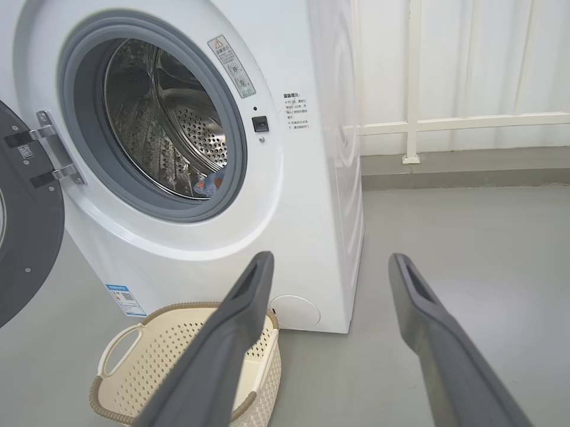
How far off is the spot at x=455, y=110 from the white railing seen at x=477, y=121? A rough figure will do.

I'd say 4 inches.

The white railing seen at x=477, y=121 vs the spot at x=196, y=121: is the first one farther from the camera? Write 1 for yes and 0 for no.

1

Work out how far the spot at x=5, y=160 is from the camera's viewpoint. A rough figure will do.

About 19 inches from the camera.

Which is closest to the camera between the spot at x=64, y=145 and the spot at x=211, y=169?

Pretty sure it's the spot at x=64, y=145.

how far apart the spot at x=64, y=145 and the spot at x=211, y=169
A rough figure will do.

Straight line: 12 inches.

